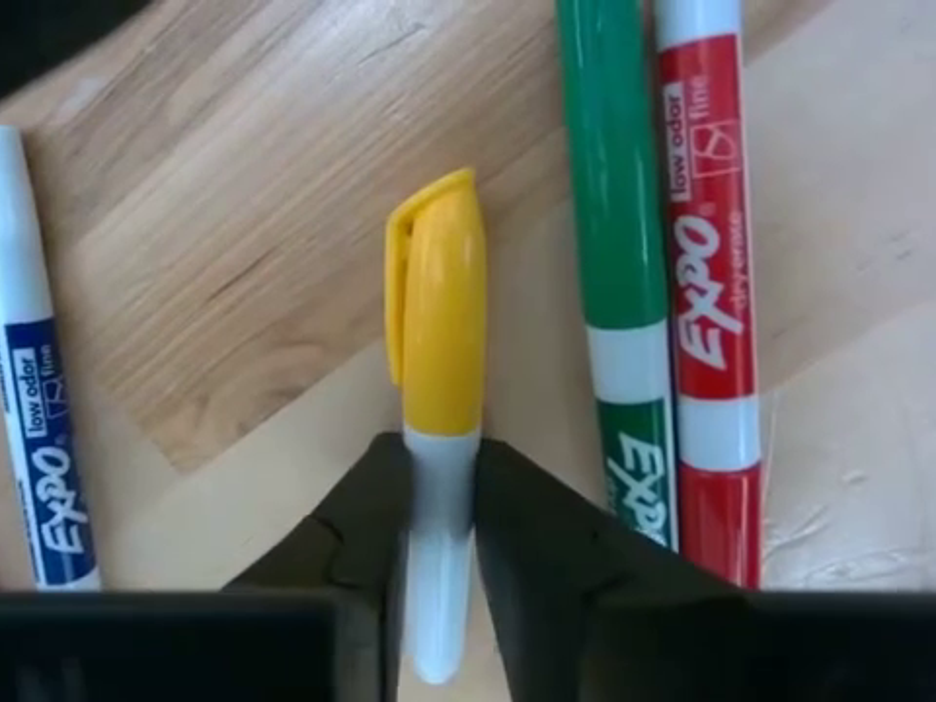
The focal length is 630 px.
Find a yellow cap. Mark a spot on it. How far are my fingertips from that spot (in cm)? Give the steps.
Where the fingertips would meet: at (445, 467), depth ≈ 11.0 cm
Yellow cap: at (435, 236), depth ≈ 9.2 cm
Ahead = object depth - fingertip depth = 9.2 - 11.0 = -1.8 cm
Right of the fingertips ≈ -0.3 cm
Down from the fingertips ≈ -3.6 cm
Distance = √(ahead² + right² + down²) = √((-1.8)² + (-0.3)² + (-3.6)²) = 4.0 cm
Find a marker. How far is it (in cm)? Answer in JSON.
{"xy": [6, 246], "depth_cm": 10.1}
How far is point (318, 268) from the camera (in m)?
0.102
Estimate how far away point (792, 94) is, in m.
0.087
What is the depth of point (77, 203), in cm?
10.4
